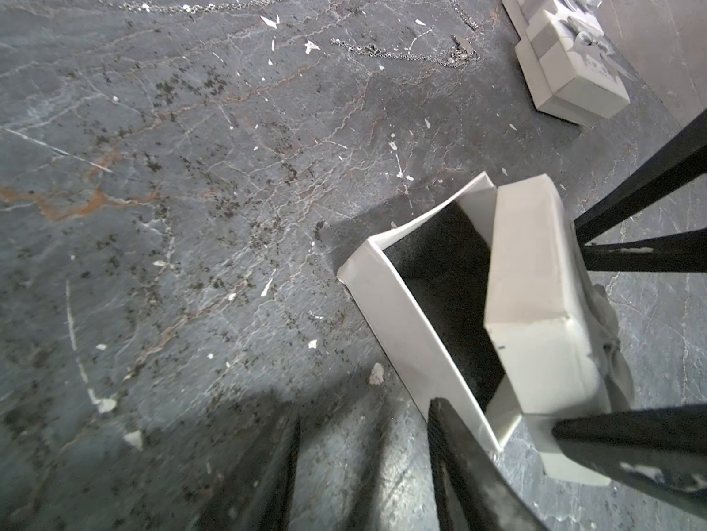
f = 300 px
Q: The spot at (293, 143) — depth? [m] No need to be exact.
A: Approximately 0.14 m
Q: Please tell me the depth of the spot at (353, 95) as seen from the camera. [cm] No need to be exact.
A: Approximately 17 cm
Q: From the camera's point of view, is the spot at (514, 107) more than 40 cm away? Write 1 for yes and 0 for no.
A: 0
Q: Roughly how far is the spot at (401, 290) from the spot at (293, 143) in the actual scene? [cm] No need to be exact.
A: Approximately 9 cm
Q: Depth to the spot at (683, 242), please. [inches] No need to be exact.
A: Approximately 5 in
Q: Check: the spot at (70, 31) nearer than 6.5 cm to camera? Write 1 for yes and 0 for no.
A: 0
